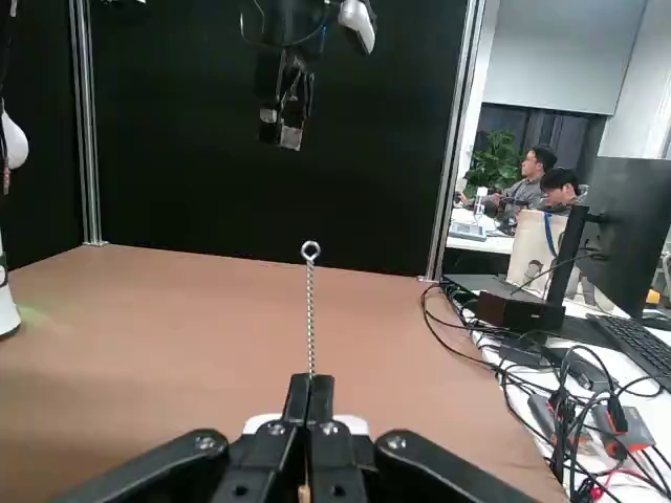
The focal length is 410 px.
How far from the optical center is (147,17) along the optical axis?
117.0cm

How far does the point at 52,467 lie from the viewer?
1.568 ft

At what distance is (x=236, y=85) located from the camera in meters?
1.209

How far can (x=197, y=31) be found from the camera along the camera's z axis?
3.856 feet

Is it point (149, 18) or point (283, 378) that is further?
point (149, 18)

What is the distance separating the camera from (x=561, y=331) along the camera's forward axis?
3.341 feet

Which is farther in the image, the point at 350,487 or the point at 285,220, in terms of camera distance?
the point at 285,220

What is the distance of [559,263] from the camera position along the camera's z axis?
1.060 m

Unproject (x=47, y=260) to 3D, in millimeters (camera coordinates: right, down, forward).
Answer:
(-827, 20, 1152)

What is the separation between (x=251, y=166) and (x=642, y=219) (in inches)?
40.21

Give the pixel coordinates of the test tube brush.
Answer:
(309, 315)

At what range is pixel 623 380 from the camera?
0.820 meters

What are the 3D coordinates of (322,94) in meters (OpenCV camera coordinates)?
(-0.043, -0.472, 1.206)

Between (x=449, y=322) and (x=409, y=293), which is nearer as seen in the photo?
(x=449, y=322)

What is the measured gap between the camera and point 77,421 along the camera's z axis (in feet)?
1.814

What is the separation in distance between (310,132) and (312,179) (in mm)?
143

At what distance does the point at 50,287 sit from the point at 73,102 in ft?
1.899

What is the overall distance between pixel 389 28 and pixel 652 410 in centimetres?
110.3
